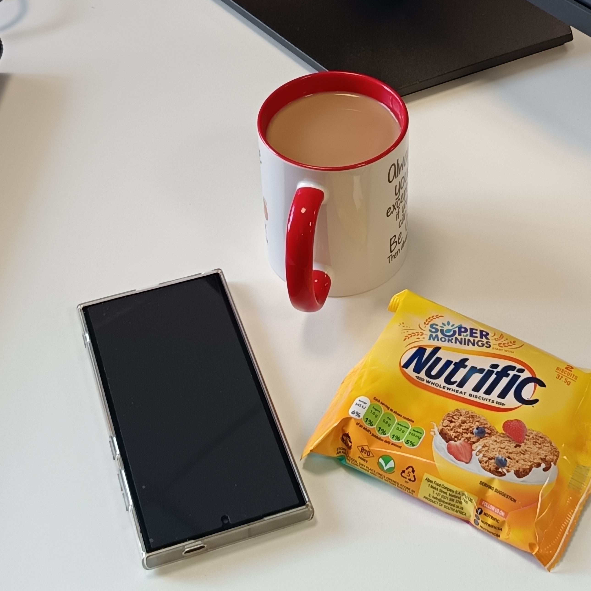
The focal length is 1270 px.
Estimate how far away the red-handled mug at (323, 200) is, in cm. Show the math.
Endpoints: (317, 72), (317, 310)
Physical span ≈ 13.2 cm
Span in pixels = 310 − 72 = 238 px
Depth = focal length × physical span ÷ span in pixels = 1270 × 13.2 ÷ 238 = 70.4 cm
